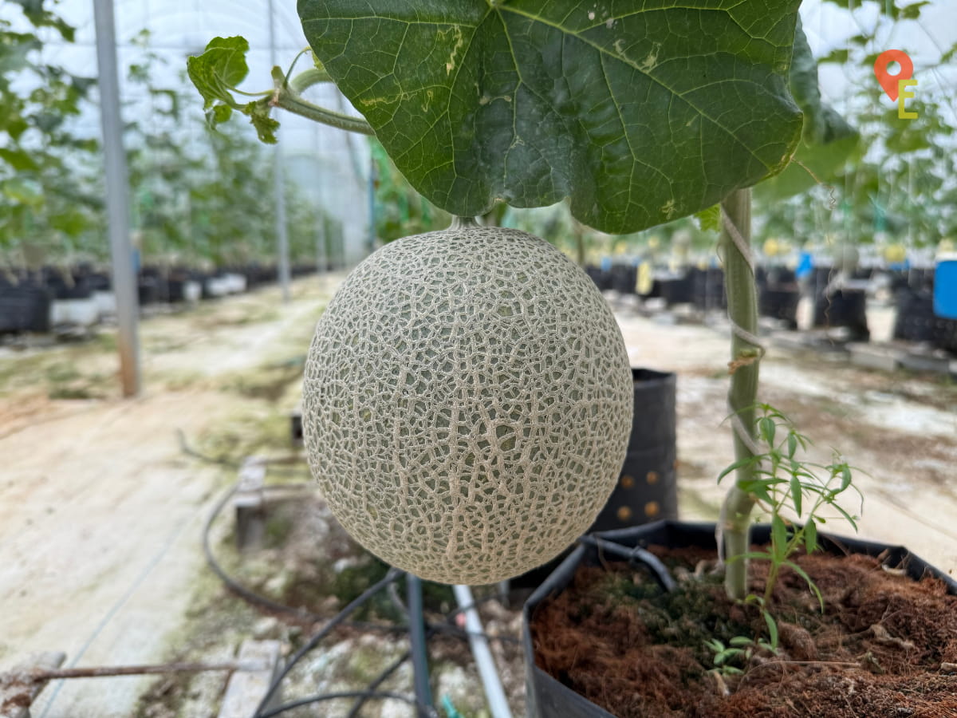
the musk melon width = 13.9 centimeters.
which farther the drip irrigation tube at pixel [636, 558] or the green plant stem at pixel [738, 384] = The drip irrigation tube.
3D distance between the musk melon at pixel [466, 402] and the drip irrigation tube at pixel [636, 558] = 20.8 centimeters.
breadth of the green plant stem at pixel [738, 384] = 1.3 centimeters.
